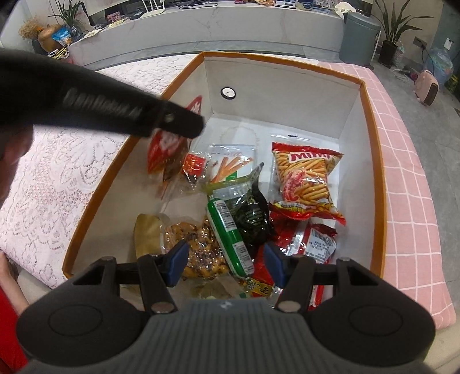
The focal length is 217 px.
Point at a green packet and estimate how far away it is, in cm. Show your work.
Position in the image: (230, 245)
Opposite edges: (218, 243), (239, 233)
Size in the image = √((239 − 218)² + (243 − 233)²) = 23 px
Physical size ≈ 2.2 cm
Distance from the camera = focal length × physical size ÷ size in the image = 217 × 2.2 ÷ 23 = 20.8 cm
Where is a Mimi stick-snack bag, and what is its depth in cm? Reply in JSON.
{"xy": [307, 178], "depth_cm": 19.5}
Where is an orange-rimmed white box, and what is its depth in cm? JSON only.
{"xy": [287, 62], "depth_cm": 21.9}
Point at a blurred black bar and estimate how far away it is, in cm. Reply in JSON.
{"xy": [184, 124], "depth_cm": 11.9}
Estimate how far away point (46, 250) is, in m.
0.25
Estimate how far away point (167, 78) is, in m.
0.42
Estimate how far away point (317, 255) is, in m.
0.20
